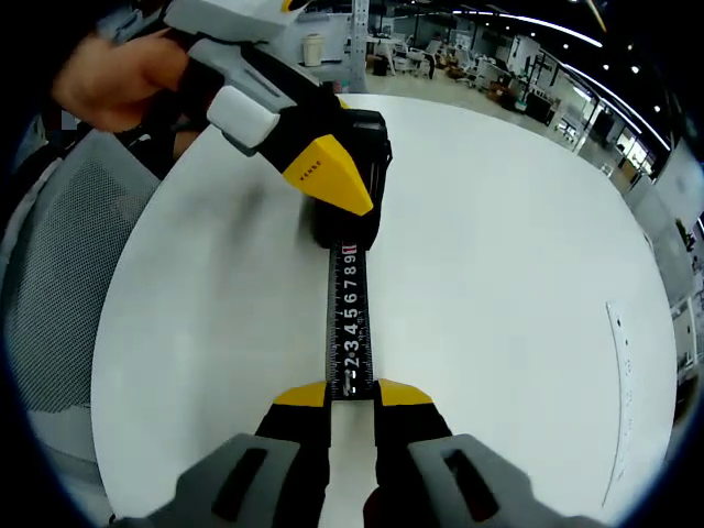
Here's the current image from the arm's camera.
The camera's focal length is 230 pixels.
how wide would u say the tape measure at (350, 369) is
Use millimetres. 22
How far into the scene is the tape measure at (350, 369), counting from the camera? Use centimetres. 11.4
